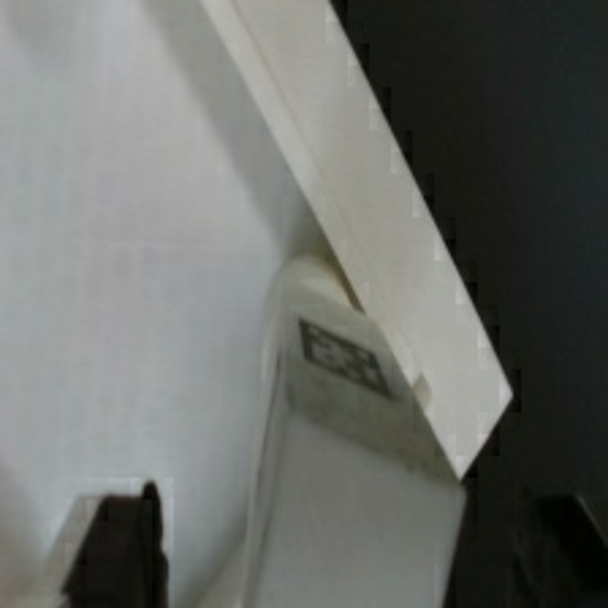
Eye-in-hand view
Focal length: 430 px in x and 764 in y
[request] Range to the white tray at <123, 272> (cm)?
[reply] 15.6cm
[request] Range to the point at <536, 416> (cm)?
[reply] 17.8cm
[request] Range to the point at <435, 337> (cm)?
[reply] 14.1cm
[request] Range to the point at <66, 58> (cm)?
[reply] 14.5cm
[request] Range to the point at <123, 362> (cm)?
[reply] 16.0cm
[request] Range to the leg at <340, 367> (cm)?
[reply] 9.2cm
